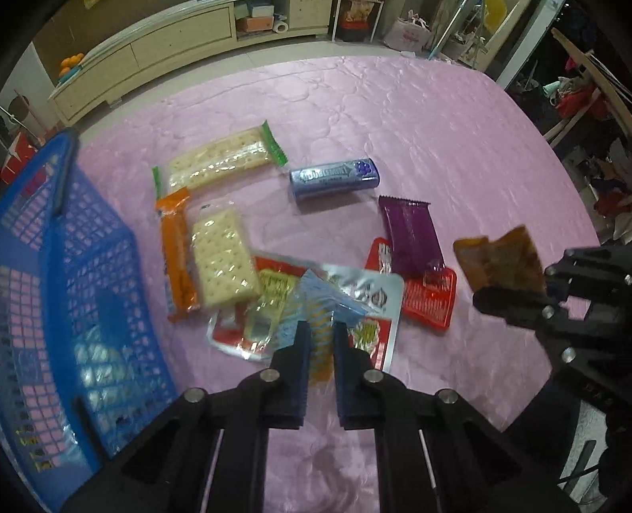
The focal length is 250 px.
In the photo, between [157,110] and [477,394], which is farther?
[157,110]

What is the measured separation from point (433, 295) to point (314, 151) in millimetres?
175

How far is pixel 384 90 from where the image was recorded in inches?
11.07

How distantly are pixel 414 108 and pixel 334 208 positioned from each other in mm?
213

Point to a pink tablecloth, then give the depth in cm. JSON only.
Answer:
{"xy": [396, 117], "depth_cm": 26.2}

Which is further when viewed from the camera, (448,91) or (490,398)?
(448,91)

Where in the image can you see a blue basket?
(57, 276)

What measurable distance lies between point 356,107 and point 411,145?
0.084 meters

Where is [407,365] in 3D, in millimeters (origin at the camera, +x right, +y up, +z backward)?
(72, -86, -171)

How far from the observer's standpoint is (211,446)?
54mm

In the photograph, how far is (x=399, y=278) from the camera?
7.35 inches

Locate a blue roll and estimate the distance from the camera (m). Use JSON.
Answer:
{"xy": [336, 178], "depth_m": 0.197}

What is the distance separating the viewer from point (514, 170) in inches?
10.34

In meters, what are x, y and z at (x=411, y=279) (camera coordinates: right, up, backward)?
(0.077, -0.019, -0.187)

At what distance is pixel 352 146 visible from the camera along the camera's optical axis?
237 millimetres

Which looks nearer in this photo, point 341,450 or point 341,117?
point 341,450

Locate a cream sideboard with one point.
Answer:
(157,49)

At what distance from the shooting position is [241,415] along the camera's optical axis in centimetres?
5.8

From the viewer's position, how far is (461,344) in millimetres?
179

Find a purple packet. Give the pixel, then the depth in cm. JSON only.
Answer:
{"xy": [412, 232], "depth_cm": 19.9}

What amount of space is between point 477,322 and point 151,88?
1.655 meters

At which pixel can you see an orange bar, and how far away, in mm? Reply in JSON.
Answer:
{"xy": [177, 252], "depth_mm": 159}

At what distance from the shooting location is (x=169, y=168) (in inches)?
7.92
